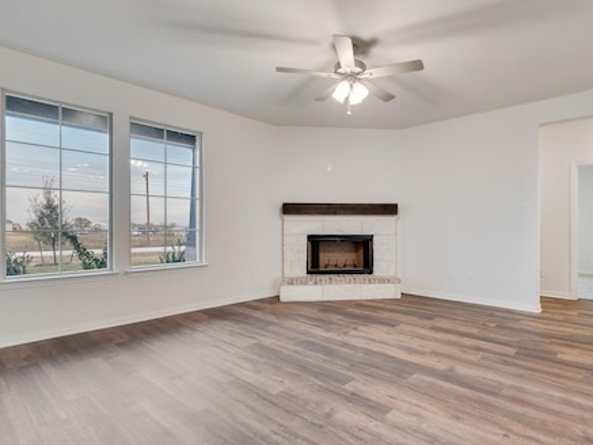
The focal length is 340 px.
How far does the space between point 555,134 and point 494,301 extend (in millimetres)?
2829

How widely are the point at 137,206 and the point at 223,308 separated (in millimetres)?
1687

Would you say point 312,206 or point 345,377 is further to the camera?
point 312,206

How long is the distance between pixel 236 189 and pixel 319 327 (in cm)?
251

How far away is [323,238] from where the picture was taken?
5518 mm

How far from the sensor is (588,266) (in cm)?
627

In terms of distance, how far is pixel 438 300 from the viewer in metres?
4.82

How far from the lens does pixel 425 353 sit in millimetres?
2838

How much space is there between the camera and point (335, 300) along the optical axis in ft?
16.5

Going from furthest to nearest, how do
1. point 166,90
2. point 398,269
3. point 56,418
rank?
1. point 398,269
2. point 166,90
3. point 56,418

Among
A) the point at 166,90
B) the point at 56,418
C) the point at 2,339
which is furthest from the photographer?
the point at 166,90

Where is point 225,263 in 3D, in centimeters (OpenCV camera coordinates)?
(-97, 61, 511)

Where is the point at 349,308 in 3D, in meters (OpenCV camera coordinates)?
(0.76, 1.18, 4.52)

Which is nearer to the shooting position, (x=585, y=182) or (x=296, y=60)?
(x=296, y=60)

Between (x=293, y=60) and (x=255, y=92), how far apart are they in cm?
101

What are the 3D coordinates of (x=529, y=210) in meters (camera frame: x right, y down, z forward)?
(3.12, -0.15, 4.07)

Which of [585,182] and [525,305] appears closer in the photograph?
[525,305]

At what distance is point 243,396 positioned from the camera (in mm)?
2314

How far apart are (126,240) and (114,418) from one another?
2460mm

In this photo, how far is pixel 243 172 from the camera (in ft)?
17.4

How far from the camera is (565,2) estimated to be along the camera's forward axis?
7.08ft

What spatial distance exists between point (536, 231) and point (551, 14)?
106 inches

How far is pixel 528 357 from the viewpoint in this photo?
8.58ft
